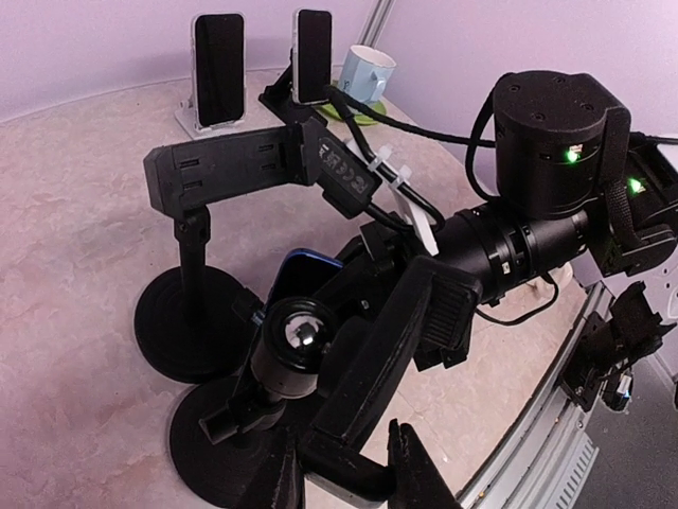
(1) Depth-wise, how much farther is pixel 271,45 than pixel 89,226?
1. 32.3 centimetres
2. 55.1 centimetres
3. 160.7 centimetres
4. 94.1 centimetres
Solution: 1
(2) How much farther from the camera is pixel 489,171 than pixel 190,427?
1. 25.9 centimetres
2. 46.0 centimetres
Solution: 2
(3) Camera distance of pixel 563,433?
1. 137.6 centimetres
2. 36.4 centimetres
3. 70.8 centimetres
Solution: 2
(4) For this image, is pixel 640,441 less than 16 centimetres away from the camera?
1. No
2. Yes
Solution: 1
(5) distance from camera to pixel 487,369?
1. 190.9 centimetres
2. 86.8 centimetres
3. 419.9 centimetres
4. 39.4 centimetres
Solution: 4
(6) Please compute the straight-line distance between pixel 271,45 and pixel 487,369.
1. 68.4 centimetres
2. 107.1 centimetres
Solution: 1
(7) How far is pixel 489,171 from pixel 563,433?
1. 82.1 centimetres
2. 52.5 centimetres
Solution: 2
